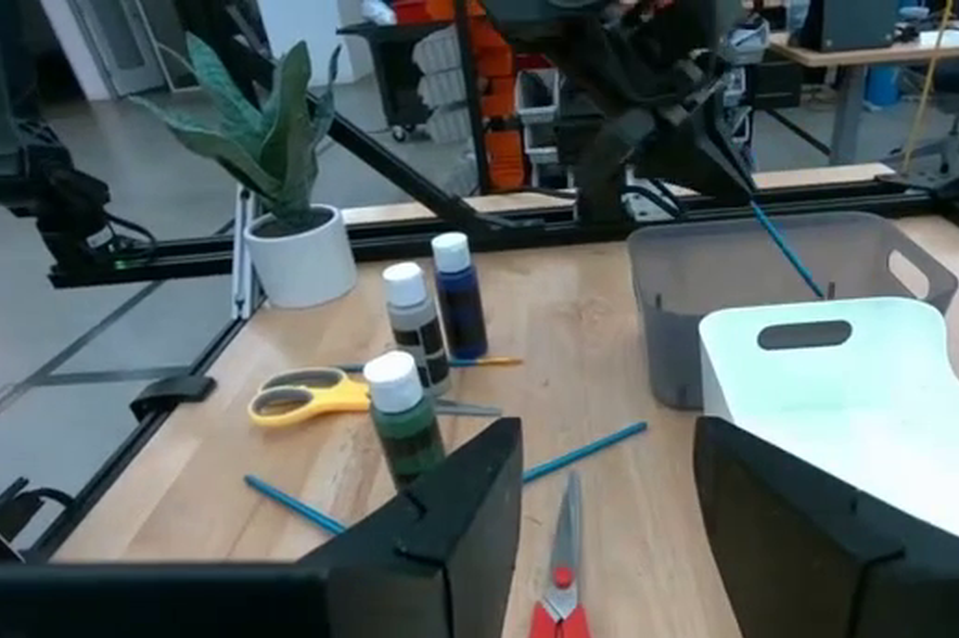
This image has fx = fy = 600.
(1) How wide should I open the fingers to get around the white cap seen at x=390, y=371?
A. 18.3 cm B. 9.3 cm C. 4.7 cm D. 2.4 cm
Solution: D
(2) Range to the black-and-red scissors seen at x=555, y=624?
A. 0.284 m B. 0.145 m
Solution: A
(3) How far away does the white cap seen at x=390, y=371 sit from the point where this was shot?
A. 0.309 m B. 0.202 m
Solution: A
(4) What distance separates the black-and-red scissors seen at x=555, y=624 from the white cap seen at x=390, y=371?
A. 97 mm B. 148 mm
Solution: B
